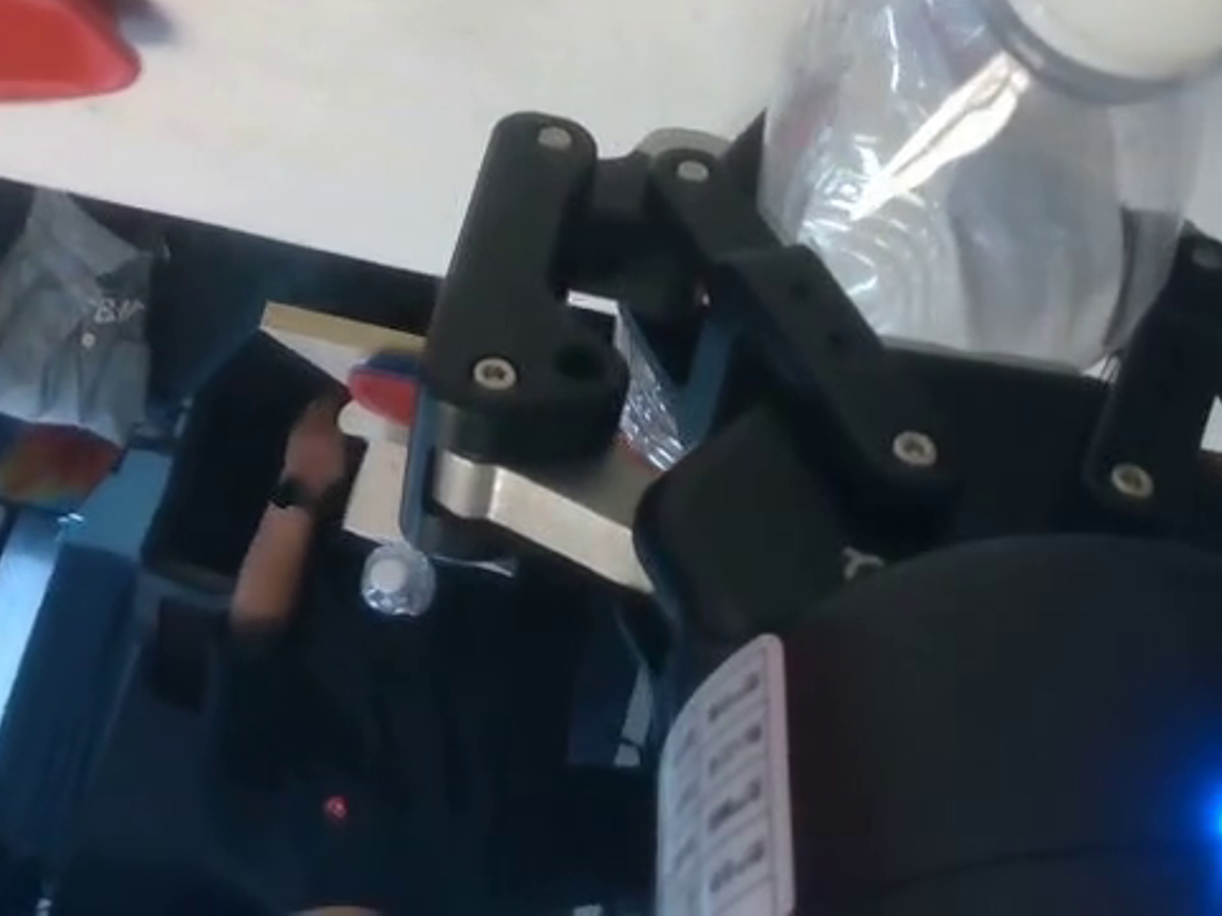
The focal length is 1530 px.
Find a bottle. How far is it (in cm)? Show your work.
Position in the image: (401, 580)
Endpoints: (363, 579), (433, 579)
Size in the image = 433 - 363 = 70 px
Real size ≈ 7.1 cm
Distance = focal length · real size / size in the image = 1530 · 7.1 / 70 = 155.2 cm
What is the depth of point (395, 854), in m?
2.001
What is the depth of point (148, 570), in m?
2.381
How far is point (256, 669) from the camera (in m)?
2.012
